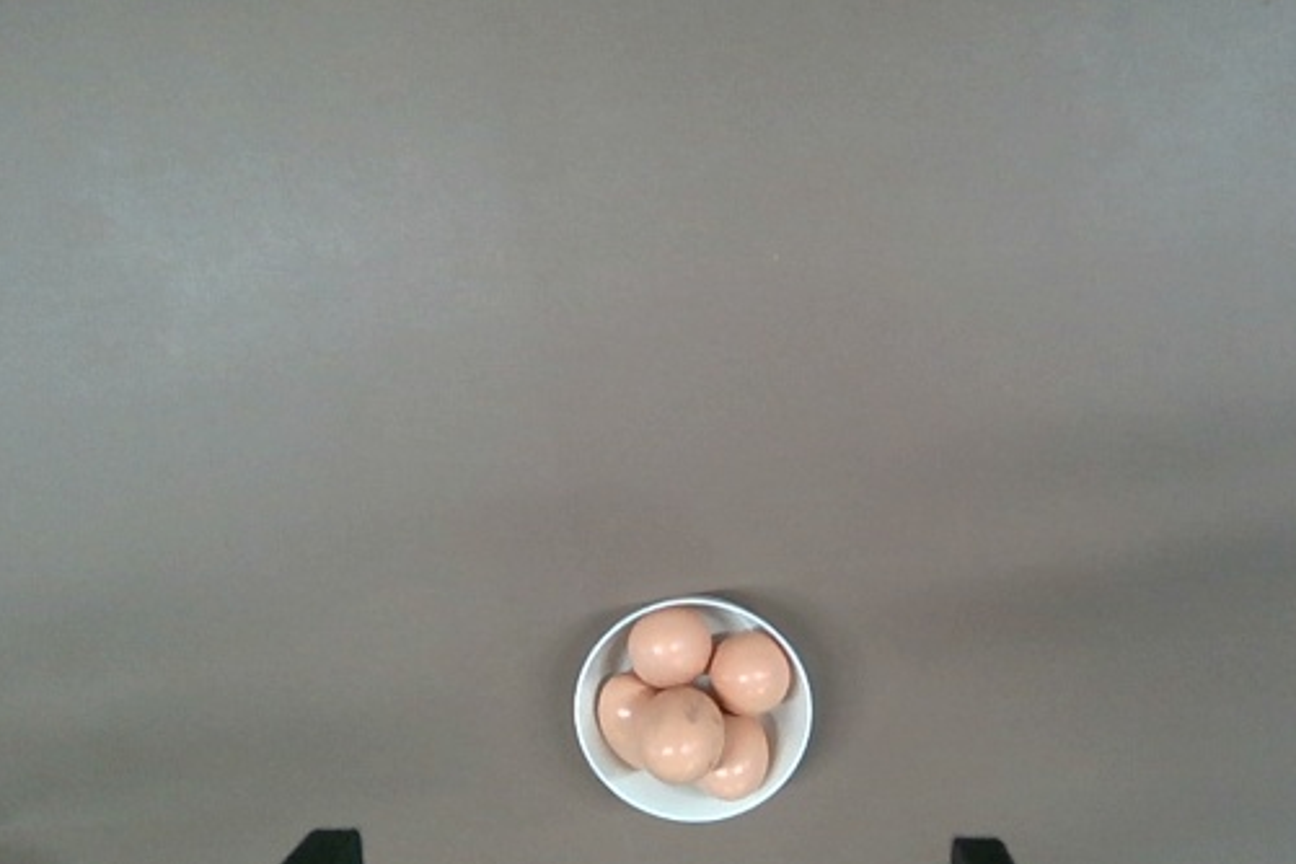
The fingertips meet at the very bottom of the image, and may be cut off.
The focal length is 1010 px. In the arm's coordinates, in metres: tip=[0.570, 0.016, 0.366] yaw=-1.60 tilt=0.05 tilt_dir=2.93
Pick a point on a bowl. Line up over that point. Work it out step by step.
Bowl: pixel (601, 751)
Where the gripper would land: (708, 494)
Gap right in the picture: about -0.056 m
Gap up in the picture: about -0.127 m
Picture right, in the arm's axes = (cos(yaw), sin(yaw)) = (cos(-1.60), sin(-1.60)) = (-0.029, -1.000)
Picture up, in the arm's axes = (-sin(yaw), cos(yaw)) = (1.000, -0.029)
Move = gap right * picture right + gap up * picture up = -0.056 * (-0.029, -1.000) + (-0.127) * (1.000, -0.029) = (-0.125, 0.060) m
Target = tip + move = (0.570, 0.016) + (-0.125, 0.060) = (0.445, 0.076) m
Distance to move = sqrt((-0.125)^2 + 0.060^2) = 0.139 m
Lined up before the move (within 0.02 m)? 0.139 >= 0.02, so no
